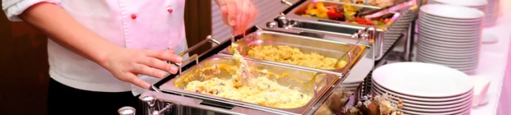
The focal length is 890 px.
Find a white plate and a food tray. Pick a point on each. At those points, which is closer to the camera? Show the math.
White plate: at (428, 104), depth ~ 197.7 cm
Food tray: at (304, 48), depth ~ 221.6 cm
Compare the depths: 197.7 < 221.6
Closer to the camera: white plate
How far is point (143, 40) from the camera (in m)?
2.093
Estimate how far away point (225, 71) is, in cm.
198.6
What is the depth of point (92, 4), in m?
1.998
